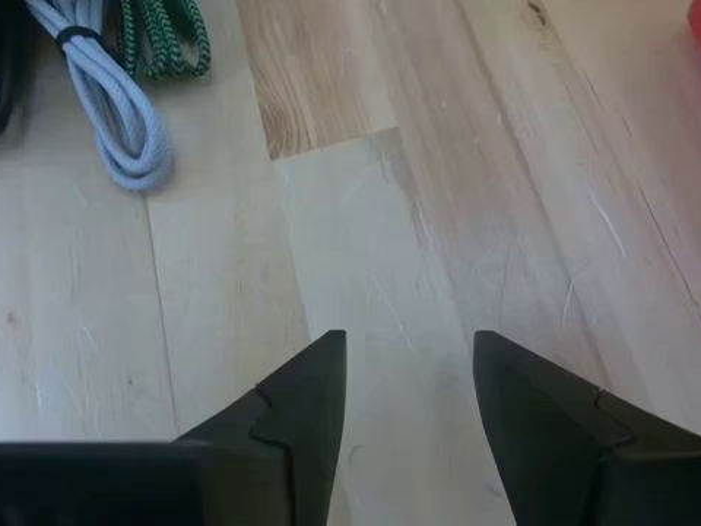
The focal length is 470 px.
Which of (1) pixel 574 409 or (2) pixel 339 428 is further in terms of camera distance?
(2) pixel 339 428

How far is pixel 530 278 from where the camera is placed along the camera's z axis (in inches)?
5.48

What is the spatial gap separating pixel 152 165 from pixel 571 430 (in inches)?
5.56

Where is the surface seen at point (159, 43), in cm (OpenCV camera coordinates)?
(-6.5, -7.5, 16.4)

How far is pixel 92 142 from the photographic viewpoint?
0.557 feet

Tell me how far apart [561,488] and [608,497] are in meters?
0.012

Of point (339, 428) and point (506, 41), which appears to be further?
point (506, 41)

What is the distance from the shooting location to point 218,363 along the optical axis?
0.472ft

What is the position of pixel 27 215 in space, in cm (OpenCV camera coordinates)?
(-11.1, -1.6, 16.5)

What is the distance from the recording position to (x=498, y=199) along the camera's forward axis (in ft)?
0.481

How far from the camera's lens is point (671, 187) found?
0.462 feet

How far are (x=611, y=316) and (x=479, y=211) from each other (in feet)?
0.160

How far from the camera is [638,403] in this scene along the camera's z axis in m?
0.127

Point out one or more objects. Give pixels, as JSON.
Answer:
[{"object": "green cord", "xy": [175, 35]}, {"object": "grey-white cord", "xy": [110, 101]}]

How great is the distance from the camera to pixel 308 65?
0.168 m

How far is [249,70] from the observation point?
0.170 m

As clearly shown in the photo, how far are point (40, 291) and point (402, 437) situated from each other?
125mm

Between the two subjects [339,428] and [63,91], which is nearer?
[339,428]
